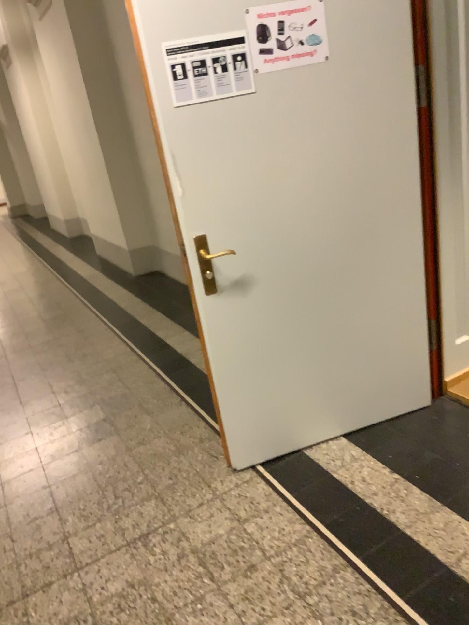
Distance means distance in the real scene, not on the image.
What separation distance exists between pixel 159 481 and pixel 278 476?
0.55m

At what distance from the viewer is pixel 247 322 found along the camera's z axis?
2141mm

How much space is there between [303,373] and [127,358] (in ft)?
5.86

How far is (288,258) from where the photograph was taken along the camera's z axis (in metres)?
2.11

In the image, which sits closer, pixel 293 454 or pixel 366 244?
pixel 366 244

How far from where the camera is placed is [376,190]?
2.13 metres

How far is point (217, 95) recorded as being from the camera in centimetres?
184

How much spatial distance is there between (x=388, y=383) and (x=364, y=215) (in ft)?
2.68

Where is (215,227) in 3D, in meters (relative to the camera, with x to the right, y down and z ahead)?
(-0.07, -0.30, 1.99)

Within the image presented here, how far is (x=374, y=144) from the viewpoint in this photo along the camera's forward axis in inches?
81.6

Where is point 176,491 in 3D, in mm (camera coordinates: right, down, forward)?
(-251, 809, 2285)

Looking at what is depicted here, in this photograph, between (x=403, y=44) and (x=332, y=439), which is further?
(x=332, y=439)

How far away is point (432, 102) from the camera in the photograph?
219cm

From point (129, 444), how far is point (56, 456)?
15.2 inches

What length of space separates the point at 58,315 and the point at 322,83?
12.1 feet

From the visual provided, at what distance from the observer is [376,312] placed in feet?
7.57

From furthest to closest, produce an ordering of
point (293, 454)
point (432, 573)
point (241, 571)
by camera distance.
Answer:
point (293, 454) → point (241, 571) → point (432, 573)

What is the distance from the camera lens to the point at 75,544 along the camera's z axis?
209 cm

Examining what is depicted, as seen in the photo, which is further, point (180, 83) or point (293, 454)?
point (293, 454)

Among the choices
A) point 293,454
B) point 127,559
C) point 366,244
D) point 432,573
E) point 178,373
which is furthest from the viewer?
point 178,373

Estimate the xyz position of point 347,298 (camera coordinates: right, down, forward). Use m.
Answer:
(0.49, -0.03, 2.24)

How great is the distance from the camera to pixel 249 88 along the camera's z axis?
187 centimetres

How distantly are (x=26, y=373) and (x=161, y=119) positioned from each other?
8.52 ft
